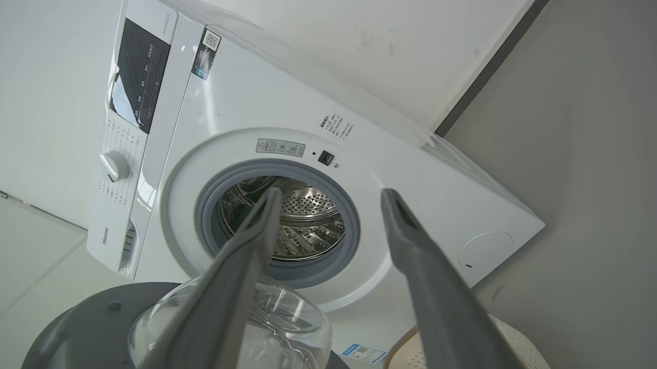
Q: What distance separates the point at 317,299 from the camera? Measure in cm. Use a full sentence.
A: The camera sees the point at 317,299 at a depth of 62.9 cm.
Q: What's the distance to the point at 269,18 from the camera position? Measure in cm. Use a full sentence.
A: In camera coordinates, the point at 269,18 has a depth of 84.3 cm.
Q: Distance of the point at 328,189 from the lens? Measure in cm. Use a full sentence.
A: From the viewpoint of this photo, the point at 328,189 is 47.6 cm away.
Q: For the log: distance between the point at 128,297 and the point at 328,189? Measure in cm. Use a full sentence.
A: The direct distance between the point at 128,297 and the point at 328,189 works out to 35.4 cm.
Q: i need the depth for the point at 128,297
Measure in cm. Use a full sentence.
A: In this image, the depth of the point at 128,297 is roughly 36.5 cm.
